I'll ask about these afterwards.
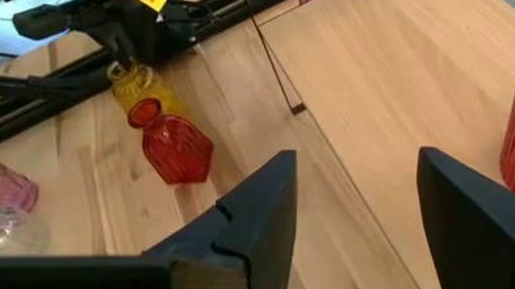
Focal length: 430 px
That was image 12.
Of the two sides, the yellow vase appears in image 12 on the left.
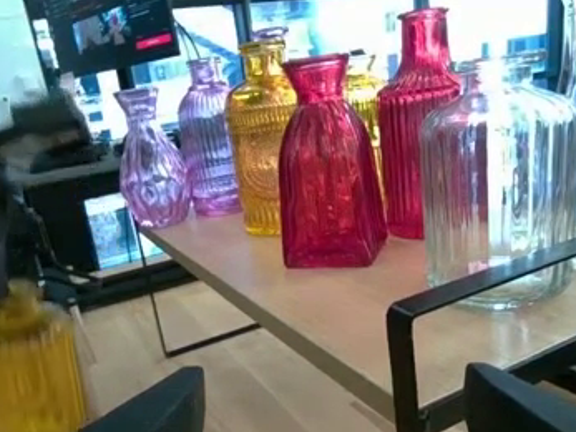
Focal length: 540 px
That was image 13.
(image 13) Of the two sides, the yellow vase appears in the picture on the left.
